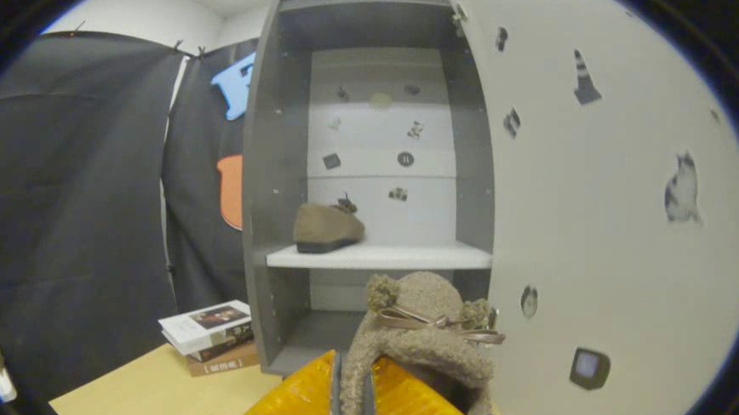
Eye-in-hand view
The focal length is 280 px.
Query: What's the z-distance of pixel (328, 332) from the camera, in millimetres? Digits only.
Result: 473
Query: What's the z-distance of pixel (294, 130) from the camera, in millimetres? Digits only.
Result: 555
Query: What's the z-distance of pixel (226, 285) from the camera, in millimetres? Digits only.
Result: 882
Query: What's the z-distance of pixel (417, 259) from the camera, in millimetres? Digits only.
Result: 393
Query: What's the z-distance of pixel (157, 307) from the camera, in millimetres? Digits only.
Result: 776
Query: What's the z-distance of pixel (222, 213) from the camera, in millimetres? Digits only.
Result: 897
